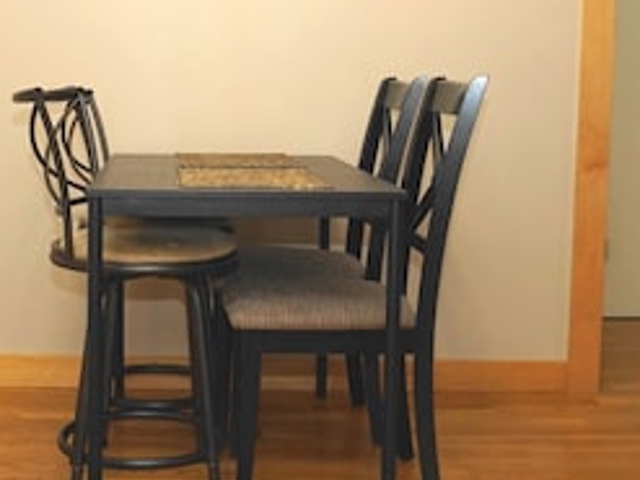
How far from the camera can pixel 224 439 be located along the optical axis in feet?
9.25

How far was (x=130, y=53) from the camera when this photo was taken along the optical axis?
3.21m

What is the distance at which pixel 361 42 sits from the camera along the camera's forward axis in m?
3.29

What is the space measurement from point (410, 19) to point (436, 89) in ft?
2.98

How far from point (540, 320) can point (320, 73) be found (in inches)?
41.1

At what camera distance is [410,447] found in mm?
2850

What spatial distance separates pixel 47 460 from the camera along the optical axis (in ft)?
8.80

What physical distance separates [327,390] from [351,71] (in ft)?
3.27

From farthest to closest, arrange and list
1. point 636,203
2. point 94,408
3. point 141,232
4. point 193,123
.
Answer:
point 636,203, point 193,123, point 141,232, point 94,408

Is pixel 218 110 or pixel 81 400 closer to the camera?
pixel 81 400

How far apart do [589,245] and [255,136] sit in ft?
3.60

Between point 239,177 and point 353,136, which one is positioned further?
point 353,136

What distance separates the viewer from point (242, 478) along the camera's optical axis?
2366mm

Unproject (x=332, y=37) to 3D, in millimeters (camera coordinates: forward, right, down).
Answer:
(3276, 37, -623)

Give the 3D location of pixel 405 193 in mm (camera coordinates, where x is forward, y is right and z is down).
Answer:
(2358, 183, -104)

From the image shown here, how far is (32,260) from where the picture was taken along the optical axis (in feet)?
10.7

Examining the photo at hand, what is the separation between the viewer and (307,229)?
11.1 feet

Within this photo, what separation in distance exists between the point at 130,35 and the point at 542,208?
139 centimetres

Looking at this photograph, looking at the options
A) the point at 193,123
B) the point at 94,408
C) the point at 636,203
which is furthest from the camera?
the point at 636,203

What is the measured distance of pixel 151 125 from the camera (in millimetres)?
3245

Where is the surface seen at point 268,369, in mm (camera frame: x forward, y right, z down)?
(3418, -169, 408)

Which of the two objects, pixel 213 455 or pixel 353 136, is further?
pixel 353 136

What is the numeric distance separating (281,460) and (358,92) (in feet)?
3.84
